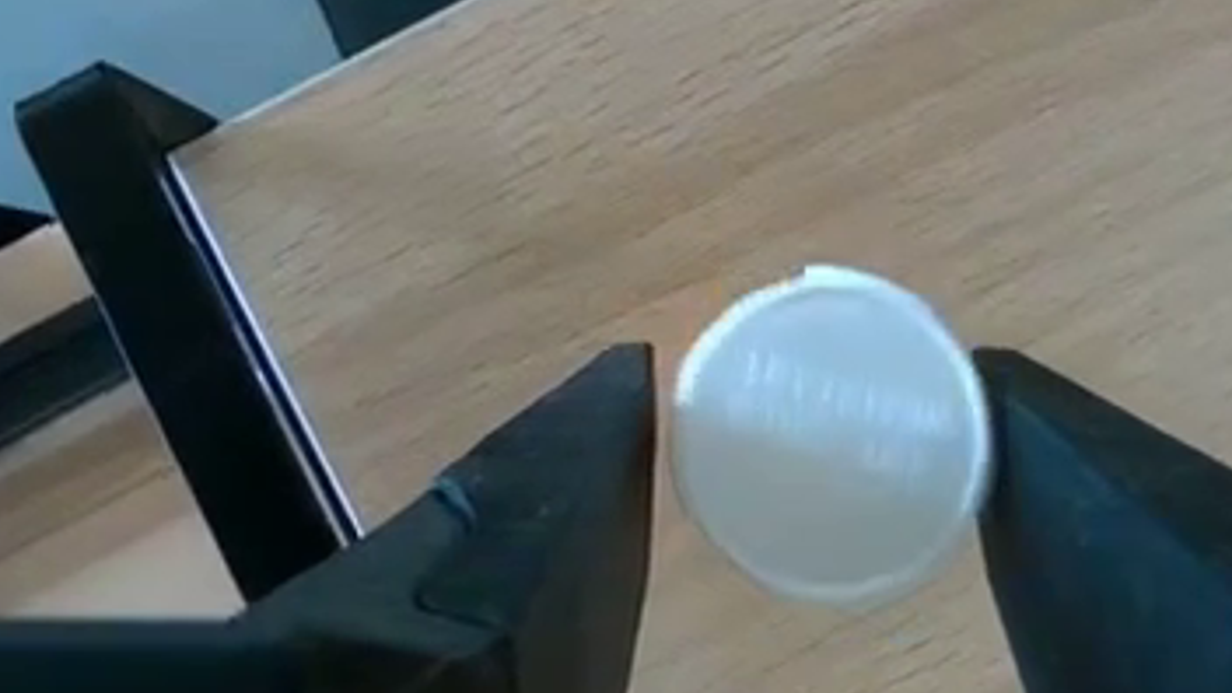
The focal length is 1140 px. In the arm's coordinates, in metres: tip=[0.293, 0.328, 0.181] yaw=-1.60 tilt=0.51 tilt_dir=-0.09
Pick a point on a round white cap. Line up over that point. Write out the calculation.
Round white cap: at (827, 435)
Going straight down, the gripper lands at: (832, 403)
Offset right in the picture ≈ -0.003 m
Offset up in the picture ≈ -0.002 m
Picture right, in the arm's axes = (cos(yaw), sin(yaw)) = (cos(-1.60), sin(-1.60)) = (-0.029, -1.000)
Picture up, in the arm's axes = (-sin(yaw), cos(yaw)) = (1.000, -0.029)
Move = offset right × picture right + offset up × picture up = -0.003 × (-0.029, -1.000) + (-0.002) × (1.000, -0.029) = (-0.002, 0.003) m
New position = tip + move = (0.293, 0.328) + (-0.002, 0.003) = (0.291, 0.331) m
Distance to move = √((-0.002)² + 0.003²) = 0.004 m
Lined up to begin with (within 0.02 m)? 0.004 < 0.02, so yes
